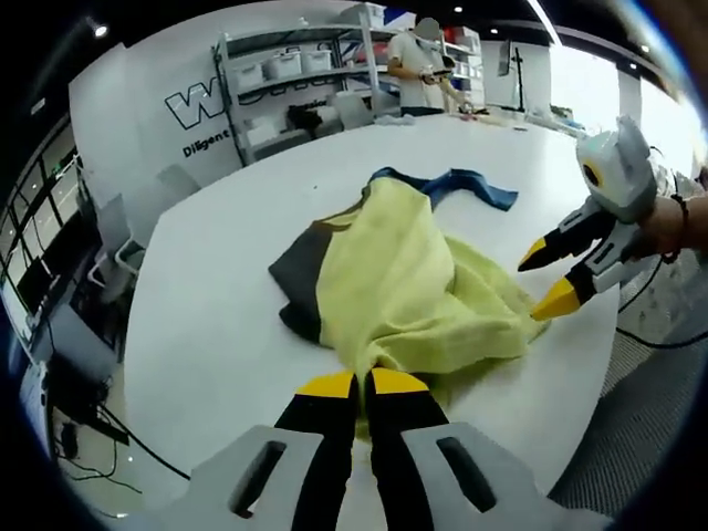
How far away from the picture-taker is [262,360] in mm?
205

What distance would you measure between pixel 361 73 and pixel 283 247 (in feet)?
10.579

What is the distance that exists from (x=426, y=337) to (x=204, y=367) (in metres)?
0.232

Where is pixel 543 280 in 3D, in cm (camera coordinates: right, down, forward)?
(22.1, 1.9, 21.7)

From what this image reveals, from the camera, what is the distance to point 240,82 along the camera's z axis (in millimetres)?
1345

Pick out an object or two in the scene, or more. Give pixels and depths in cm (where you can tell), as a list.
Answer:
- white table (221, 332): 23.6 cm
- standing person (426, 71): 116.1 cm
- blue cloth (465, 183): 40.4 cm
- yellow shirt (293, 271): 28.8 cm
- yellow garment (404, 277)

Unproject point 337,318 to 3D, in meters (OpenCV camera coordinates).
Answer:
(-0.019, 0.047, 0.206)

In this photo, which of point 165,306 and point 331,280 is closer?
point 331,280

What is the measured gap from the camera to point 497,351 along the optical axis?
5.59 inches

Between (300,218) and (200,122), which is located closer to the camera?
(300,218)

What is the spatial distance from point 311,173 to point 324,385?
0.598 meters

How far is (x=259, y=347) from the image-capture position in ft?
0.706

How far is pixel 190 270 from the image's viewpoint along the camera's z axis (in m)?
0.345

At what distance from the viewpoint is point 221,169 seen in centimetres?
205.9

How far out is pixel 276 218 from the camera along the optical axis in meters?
0.423

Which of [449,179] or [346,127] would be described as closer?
[449,179]

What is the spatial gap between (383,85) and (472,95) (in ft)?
6.982

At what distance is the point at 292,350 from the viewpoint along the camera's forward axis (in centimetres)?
21.0
